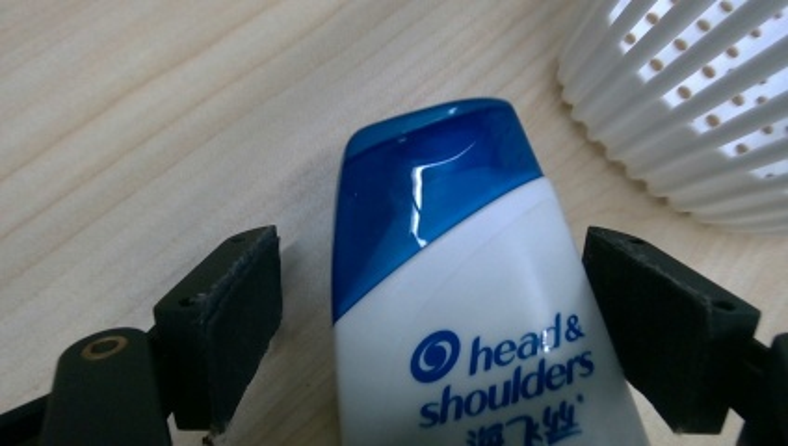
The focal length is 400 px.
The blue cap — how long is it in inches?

Approximately 1.8 inches.

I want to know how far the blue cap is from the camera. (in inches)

Somewhere near 3.1 inches.

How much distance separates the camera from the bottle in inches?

Approximately 2.9 inches.

